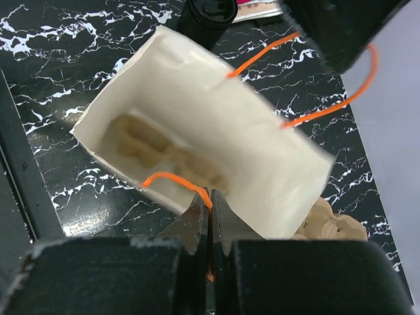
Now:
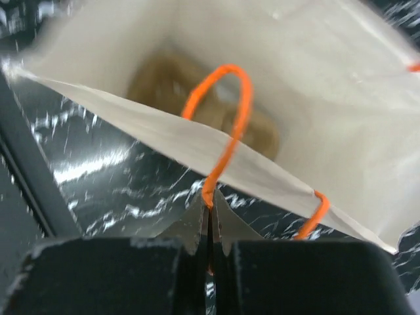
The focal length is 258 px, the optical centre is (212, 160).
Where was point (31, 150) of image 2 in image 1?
[49, 216]
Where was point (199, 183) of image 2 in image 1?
hidden
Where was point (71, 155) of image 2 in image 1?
[81, 219]
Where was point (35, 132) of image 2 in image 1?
[54, 202]
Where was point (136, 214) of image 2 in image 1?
hidden
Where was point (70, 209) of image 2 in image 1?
hidden
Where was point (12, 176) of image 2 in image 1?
[31, 238]
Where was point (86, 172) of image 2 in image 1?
[92, 232]
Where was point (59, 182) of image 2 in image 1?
hidden
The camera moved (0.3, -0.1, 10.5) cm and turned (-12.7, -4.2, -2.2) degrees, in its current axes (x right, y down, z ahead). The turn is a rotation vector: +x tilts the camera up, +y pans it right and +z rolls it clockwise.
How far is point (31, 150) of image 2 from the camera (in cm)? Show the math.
Match in image 1: (49, 216)
Lens distortion: small
With the camera's turn undone = (49, 216) rotated by (12.7, 4.2, 2.2) degrees = (76, 151)
Disparity in x = 76 - 31 = 45 px
Pixels from centre = 76 - 212 = -136 px
Depth = (focal length * move right - pixels from centre * move ahead) / disparity = (258 * 0.3 - (-136) * 10.5) / 45 = (77.4 - (-1428)) / 45 = 1505.4 / 45 = 33.5 cm
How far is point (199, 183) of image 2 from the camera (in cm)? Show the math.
Match in image 1: hidden, so can't triangulate
Depth by eye ≈ 40.3 cm
